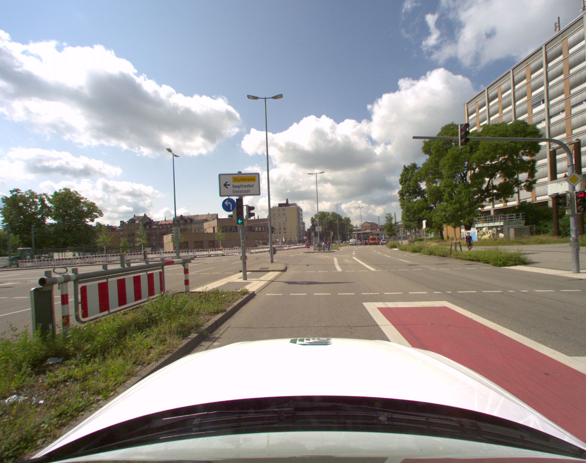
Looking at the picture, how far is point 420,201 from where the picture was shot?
142ft

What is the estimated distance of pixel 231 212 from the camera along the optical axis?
10.9 m

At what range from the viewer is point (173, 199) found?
1183 inches

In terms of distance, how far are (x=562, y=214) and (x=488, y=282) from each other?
122ft

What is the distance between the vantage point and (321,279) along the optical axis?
10521mm

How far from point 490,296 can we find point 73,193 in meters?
101

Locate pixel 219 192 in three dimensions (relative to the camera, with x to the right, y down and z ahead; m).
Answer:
(-3.06, -1.62, 10.94)

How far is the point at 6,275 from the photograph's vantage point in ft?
78.5

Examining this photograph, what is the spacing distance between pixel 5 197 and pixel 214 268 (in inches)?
3587

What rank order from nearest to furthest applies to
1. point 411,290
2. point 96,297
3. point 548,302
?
point 96,297 < point 548,302 < point 411,290

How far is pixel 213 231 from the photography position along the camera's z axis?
59.4 metres

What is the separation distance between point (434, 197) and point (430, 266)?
103 ft

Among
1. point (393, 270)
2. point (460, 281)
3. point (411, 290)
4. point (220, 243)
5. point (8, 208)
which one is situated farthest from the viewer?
point (8, 208)

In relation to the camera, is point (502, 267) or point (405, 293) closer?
point (405, 293)

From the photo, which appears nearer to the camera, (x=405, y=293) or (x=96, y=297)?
(x=96, y=297)

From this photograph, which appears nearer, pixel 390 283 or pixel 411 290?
pixel 411 290

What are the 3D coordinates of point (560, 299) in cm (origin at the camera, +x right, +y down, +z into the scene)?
(644, 160, 566)

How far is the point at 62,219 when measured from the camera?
74944mm

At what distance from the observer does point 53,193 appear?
74014mm

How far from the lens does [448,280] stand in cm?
905

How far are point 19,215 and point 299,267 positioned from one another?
304 ft

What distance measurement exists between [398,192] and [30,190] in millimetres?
95693

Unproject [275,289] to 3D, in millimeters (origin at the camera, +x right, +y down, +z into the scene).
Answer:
(-552, 1927, 8404)
